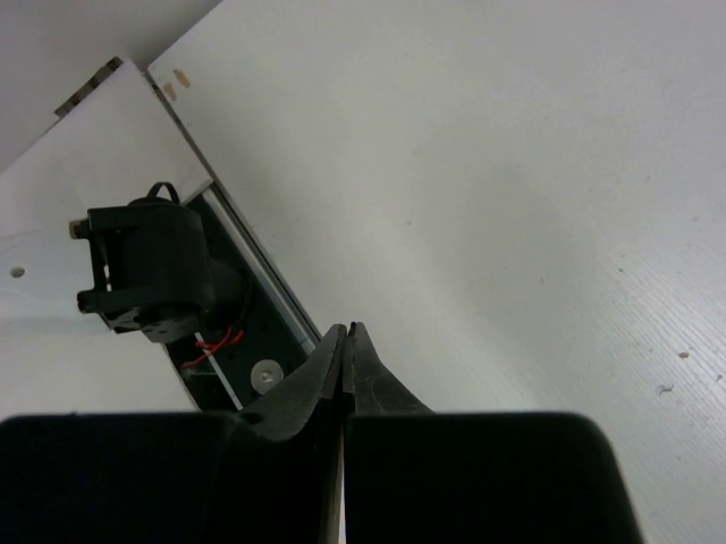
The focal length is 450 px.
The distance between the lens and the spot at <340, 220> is 39.1 centimeters.
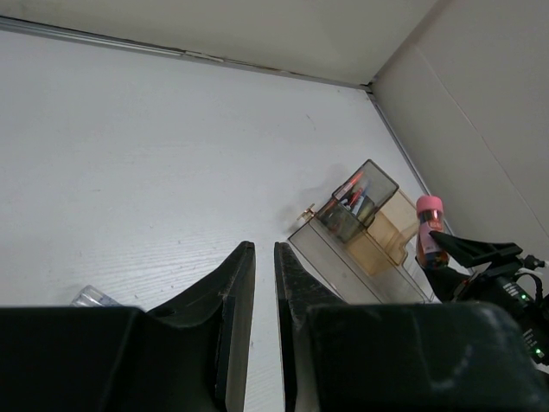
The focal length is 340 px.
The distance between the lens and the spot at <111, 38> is 56.2 centimeters.
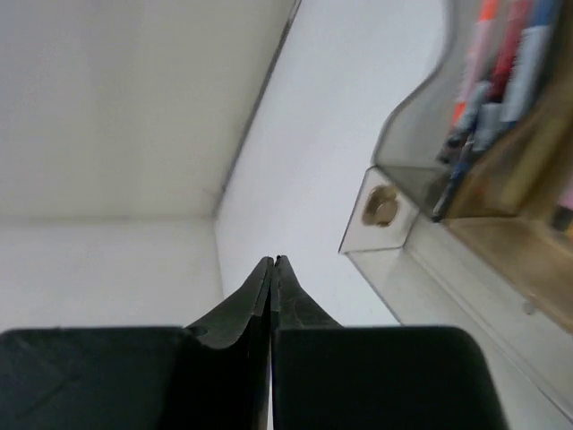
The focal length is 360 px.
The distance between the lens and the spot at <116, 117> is 66.0 centimeters.
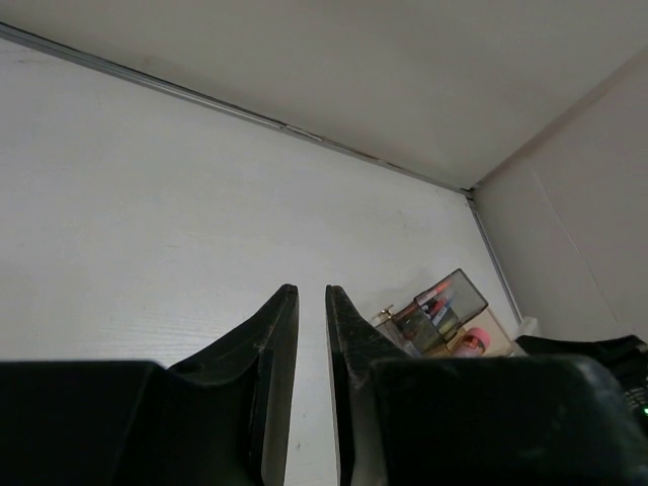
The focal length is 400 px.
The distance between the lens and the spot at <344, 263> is 62.9 centimeters.
